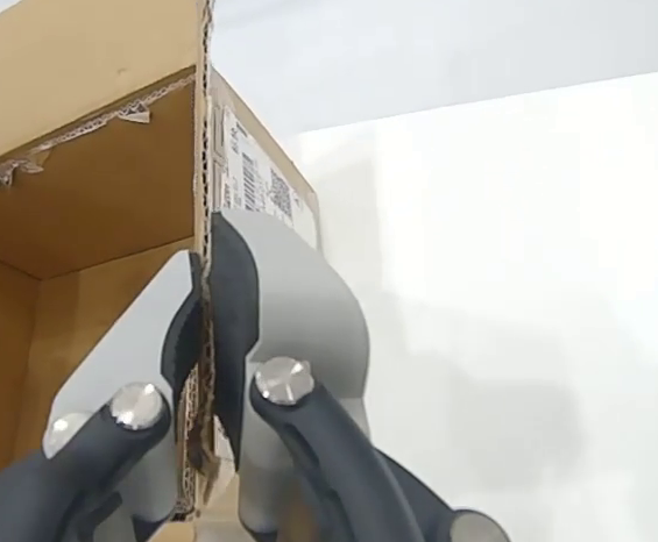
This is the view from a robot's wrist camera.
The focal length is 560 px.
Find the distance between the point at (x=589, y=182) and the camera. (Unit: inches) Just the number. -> 14.1
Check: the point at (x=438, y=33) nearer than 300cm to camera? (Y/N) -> Y
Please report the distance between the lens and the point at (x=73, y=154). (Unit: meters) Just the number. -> 0.294
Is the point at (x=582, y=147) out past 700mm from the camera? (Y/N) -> N
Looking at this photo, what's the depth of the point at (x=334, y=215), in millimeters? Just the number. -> 421
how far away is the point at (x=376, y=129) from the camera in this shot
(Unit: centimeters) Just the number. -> 43.2
